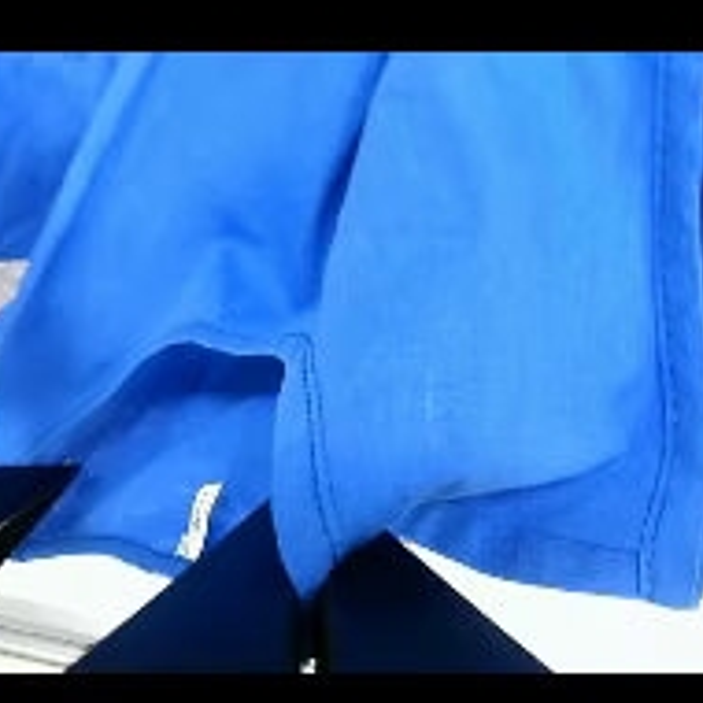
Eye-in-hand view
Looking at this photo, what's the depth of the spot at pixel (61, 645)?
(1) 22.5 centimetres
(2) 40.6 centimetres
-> (2) 40.6 centimetres
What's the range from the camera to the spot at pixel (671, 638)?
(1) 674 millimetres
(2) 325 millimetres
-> (2) 325 millimetres
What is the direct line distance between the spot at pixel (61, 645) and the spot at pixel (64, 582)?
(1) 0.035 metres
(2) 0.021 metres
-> (1) 0.035 metres
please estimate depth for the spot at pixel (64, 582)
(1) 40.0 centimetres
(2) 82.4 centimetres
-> (1) 40.0 centimetres
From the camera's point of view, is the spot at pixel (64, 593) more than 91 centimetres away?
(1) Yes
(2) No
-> (2) No
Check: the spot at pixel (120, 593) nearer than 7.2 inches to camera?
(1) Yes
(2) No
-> (2) No
